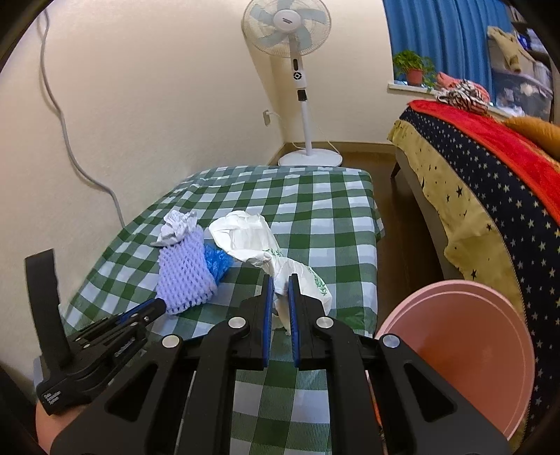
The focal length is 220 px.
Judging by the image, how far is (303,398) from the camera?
13.8cm

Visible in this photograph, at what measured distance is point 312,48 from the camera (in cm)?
81.2

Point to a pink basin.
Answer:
(462, 354)

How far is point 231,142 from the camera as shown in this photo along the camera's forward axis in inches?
32.12

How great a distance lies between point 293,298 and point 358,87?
4.761ft

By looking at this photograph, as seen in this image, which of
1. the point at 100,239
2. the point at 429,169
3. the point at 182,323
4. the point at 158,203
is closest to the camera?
the point at 182,323

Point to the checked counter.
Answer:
[315, 217]

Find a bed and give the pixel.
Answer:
(490, 182)

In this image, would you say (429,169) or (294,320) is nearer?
(294,320)

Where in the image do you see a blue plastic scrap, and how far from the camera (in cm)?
(217, 261), 26.6 cm

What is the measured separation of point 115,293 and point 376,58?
159.3cm

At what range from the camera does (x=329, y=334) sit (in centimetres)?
7.2

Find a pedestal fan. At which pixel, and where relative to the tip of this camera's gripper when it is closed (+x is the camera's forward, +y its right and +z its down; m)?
[298,53], offset (0.734, 0.098, -0.987)

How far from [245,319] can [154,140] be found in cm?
54.1

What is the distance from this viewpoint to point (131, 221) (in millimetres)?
406

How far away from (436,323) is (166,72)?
0.803 metres

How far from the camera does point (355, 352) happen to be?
6.1 cm

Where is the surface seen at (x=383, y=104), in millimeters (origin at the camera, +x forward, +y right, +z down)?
(1114, 684, -825)

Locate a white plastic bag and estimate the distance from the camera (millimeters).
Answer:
(245, 235), 150 millimeters

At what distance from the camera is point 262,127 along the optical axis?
3.585ft

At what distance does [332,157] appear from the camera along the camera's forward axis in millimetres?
1242

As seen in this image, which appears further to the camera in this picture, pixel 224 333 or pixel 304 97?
pixel 304 97

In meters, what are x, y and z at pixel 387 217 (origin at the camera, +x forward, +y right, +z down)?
(0.871, 0.479, -0.055)
